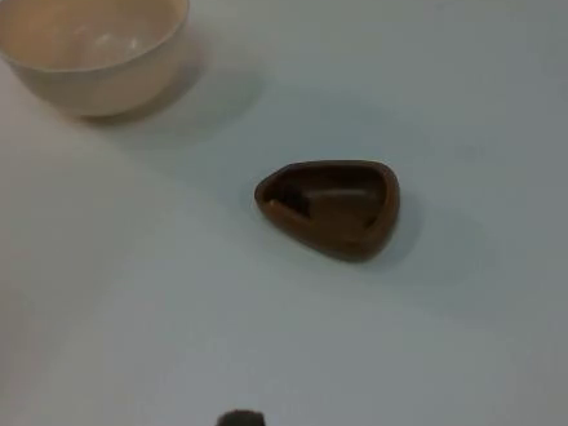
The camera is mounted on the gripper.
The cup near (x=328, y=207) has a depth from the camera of 0.525 meters.
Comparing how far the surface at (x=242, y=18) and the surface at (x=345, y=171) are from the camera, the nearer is the surface at (x=345, y=171).
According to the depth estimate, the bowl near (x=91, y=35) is 0.654 meters from the camera.
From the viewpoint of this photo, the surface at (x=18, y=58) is 0.598 meters away.
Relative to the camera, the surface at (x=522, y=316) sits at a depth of 0.459 meters.
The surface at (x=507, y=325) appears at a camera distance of 0.455 meters.
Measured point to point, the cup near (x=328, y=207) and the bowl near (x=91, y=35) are 0.267 meters apart.
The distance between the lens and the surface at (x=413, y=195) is 0.533 meters.
